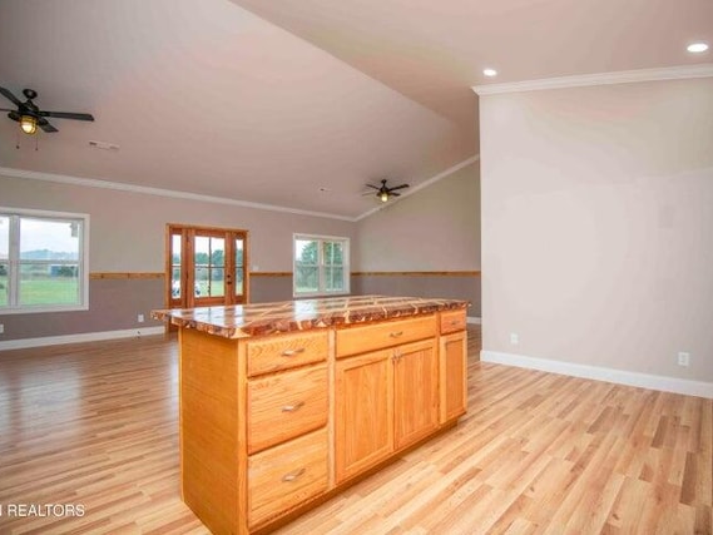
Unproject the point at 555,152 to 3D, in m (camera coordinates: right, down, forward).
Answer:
(2.10, -1.21, 4.07)

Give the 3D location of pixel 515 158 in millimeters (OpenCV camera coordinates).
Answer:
(1786, -1221, 4360)

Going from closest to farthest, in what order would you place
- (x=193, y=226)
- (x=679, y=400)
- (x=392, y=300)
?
(x=392, y=300)
(x=679, y=400)
(x=193, y=226)

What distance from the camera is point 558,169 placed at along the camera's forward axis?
4057 millimetres

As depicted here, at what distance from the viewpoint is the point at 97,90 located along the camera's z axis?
4.27 meters

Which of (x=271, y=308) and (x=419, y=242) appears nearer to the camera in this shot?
(x=271, y=308)

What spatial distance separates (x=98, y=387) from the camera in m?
3.78

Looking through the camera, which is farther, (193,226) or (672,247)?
(193,226)

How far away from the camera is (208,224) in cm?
740

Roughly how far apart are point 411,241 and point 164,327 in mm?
5231

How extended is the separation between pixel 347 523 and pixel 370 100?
15.9 feet

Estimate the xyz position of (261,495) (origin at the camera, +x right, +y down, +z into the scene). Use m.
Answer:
(-0.37, 0.88, 1.55)

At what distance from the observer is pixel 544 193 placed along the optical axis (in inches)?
163

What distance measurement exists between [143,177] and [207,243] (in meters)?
1.62

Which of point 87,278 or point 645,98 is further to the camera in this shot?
point 87,278

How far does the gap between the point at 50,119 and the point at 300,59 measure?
9.67ft

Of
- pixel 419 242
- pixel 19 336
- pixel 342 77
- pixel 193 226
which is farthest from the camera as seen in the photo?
pixel 419 242

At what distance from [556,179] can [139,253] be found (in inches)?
245

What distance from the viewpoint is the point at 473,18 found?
308 cm

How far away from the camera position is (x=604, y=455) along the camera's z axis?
2.27m

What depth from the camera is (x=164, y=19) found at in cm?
357

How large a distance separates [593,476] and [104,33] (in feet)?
16.3

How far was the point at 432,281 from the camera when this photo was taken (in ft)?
28.2
